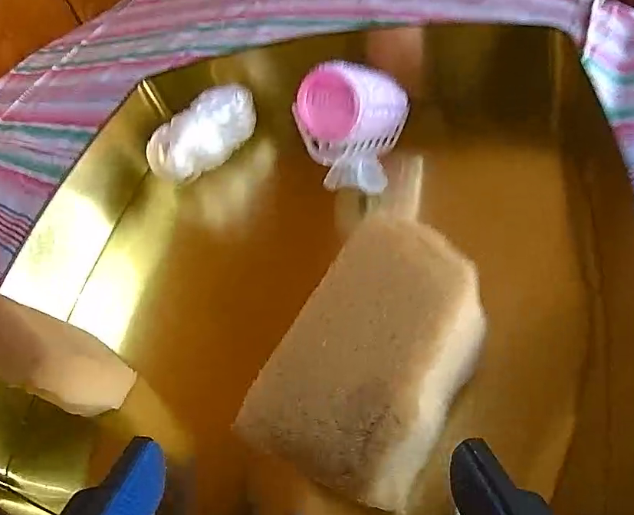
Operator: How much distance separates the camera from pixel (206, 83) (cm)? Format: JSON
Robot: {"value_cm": 30.0}
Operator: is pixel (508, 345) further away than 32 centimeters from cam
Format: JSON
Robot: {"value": false}
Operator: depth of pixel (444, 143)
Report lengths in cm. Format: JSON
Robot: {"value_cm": 24.9}
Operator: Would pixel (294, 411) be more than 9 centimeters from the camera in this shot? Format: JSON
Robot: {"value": true}
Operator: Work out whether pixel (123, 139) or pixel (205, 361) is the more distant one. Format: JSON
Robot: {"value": "pixel (123, 139)"}
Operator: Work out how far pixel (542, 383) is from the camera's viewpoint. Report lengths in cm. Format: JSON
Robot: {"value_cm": 15.9}
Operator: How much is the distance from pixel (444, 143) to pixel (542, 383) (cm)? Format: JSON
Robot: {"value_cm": 14.2}
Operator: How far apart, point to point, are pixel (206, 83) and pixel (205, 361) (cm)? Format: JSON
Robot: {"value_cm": 19.2}
